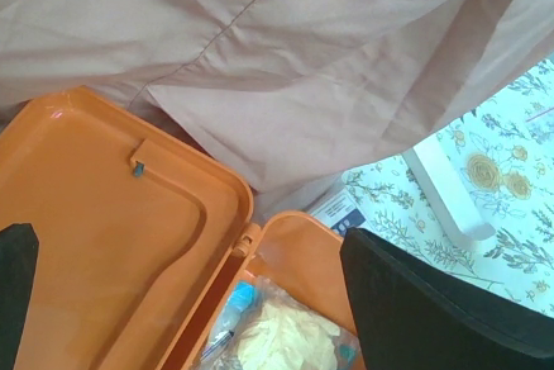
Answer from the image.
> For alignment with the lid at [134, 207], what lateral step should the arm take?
1.5 in to the left
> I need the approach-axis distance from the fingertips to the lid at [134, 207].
4.7 in
